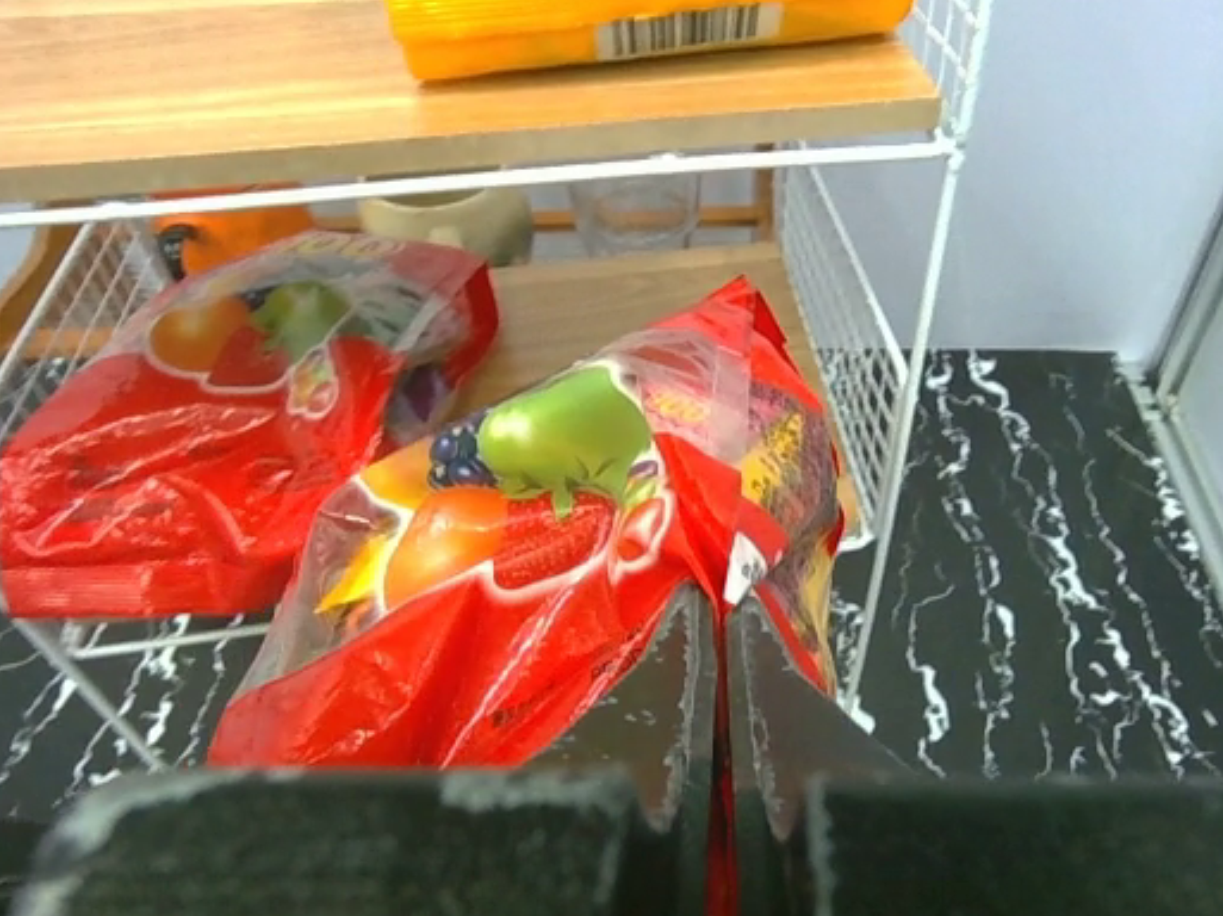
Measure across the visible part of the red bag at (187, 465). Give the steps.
Actual size: about 17.4 cm
Opposite edges: (63, 614), (378, 239)
Apparent size = sqrt((378 - 63)^2 + (614 - 239)^2) = 490 px
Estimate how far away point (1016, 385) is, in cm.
77.3
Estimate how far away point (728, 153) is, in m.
0.231
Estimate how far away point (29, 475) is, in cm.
28.6
